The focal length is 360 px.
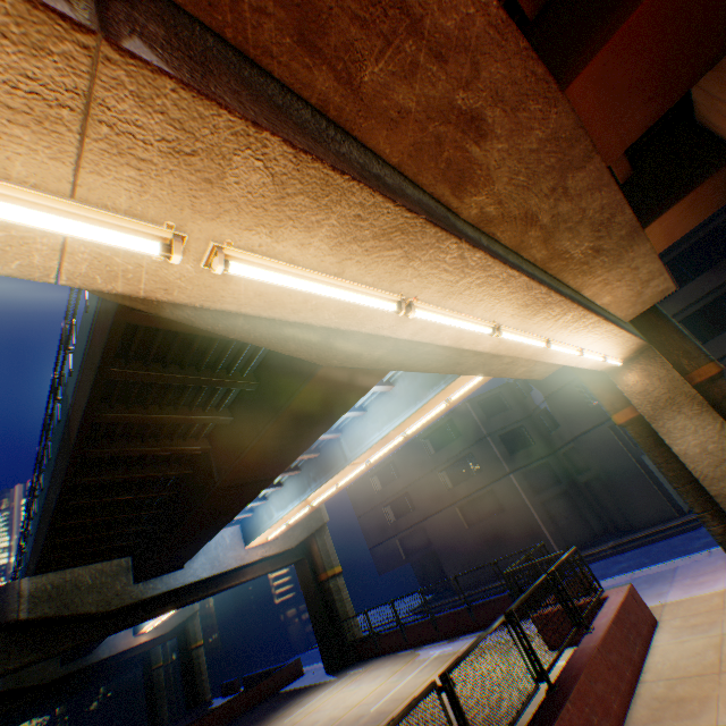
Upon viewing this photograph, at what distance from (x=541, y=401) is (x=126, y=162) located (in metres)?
27.0

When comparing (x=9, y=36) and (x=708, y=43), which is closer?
(x=9, y=36)

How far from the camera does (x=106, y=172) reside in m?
1.99

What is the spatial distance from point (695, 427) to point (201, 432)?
14736 mm

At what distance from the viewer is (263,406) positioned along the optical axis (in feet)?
30.5

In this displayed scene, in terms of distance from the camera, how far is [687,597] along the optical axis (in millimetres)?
9727

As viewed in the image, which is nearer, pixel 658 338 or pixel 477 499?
pixel 658 338

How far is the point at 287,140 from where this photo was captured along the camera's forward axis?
2232mm

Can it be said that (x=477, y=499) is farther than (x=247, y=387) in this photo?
Yes

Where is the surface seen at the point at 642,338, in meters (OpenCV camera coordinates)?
(8.79, -0.77, 11.41)

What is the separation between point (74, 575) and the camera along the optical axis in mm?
15594

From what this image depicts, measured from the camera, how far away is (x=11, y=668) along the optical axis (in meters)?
14.0

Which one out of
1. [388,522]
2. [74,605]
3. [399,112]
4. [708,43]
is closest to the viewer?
[399,112]

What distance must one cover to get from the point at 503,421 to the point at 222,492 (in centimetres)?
2203

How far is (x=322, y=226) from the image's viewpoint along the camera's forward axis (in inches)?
112

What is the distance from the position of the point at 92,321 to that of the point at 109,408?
2.17 m

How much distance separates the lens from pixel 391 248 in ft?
11.1

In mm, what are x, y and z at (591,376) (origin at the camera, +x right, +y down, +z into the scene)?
(8147, 465, 12938)

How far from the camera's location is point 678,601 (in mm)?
9719

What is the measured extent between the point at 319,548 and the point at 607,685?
761 inches

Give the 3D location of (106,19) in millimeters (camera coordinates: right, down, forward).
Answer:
(-1208, -1614, 1707)

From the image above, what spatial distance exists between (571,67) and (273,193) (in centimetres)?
449

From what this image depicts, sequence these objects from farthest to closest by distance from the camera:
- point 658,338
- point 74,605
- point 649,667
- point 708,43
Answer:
point 74,605
point 658,338
point 649,667
point 708,43
